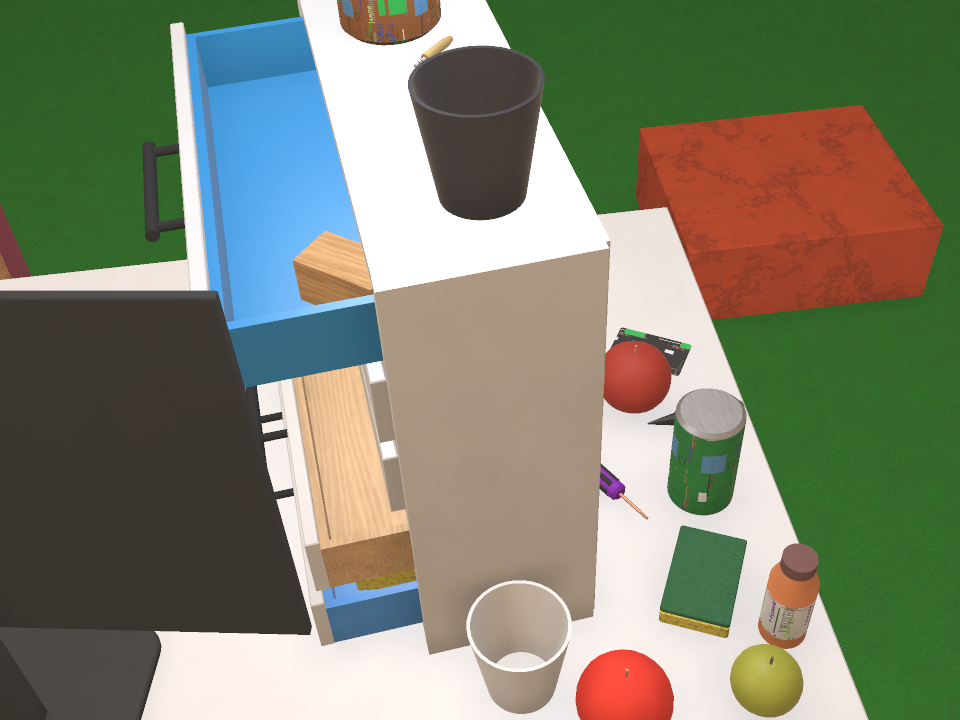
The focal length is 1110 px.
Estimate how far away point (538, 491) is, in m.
0.889
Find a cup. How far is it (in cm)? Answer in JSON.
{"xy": [482, 145], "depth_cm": 70.5}
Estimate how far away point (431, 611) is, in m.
0.970
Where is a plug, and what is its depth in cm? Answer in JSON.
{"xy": [435, 49], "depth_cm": 91.3}
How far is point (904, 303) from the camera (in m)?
2.501
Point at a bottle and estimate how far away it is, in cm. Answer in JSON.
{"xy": [790, 597], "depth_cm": 95.1}
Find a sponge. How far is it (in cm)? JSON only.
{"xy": [703, 581], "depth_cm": 103.1}
